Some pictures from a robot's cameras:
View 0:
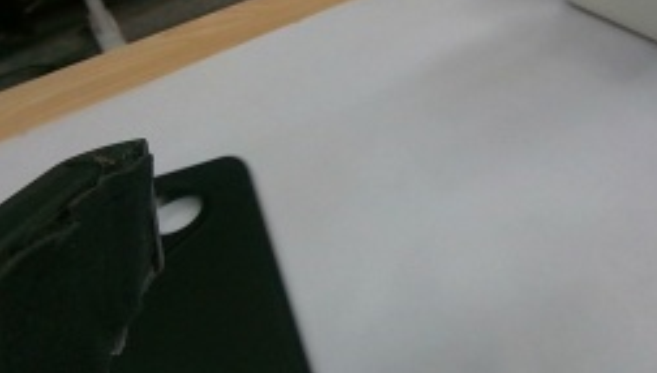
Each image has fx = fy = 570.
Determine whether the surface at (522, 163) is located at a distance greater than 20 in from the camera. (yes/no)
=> no
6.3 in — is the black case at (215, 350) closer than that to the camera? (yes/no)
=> no
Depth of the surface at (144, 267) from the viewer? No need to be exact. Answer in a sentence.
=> The range from the camera to the surface at (144, 267) is 3 in.
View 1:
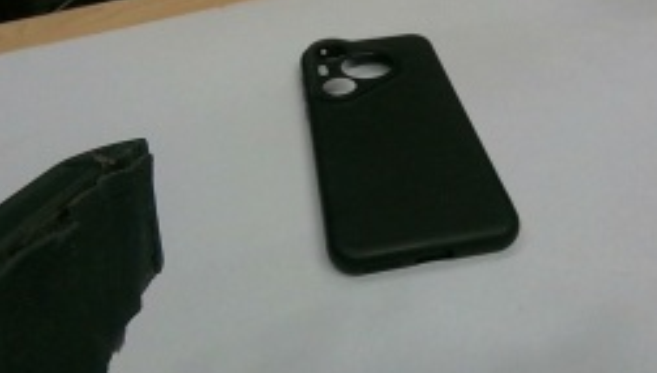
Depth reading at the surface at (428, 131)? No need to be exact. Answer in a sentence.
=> The camera is separated from the surface at (428, 131) by 10 in.
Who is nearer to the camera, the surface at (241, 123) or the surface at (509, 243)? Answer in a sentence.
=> Comparing how far the surface at (241, 123) and the surface at (509, 243) are from the camera, the nearer is the surface at (509, 243).
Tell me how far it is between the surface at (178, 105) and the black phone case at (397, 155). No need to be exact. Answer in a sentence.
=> The distance separating the surface at (178, 105) and the black phone case at (397, 155) is roughly 5 in.
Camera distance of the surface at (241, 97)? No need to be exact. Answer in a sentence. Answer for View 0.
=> The estimated depth of the surface at (241, 97) from the camera is 14 in.
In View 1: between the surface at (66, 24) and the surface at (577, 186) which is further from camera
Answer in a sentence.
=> Comparing the surface at (577, 186) and the surface at (66, 24), the more distant object is the surface at (66, 24).
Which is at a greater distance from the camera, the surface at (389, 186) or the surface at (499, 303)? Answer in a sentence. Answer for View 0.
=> In terms of distance to the camera, between the surface at (389, 186) and the surface at (499, 303) the larger belongs to the surface at (389, 186).
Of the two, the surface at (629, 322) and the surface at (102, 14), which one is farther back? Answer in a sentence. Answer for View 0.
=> Between the surface at (629, 322) and the surface at (102, 14), the object deeper in the scene is the surface at (102, 14).
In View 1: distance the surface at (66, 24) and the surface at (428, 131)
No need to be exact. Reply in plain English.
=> Straight-line distance, the surface at (66, 24) to the surface at (428, 131): 12 in.
